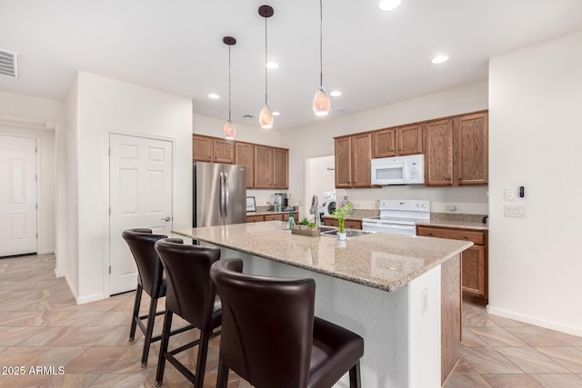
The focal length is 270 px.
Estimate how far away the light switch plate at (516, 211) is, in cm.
279.9
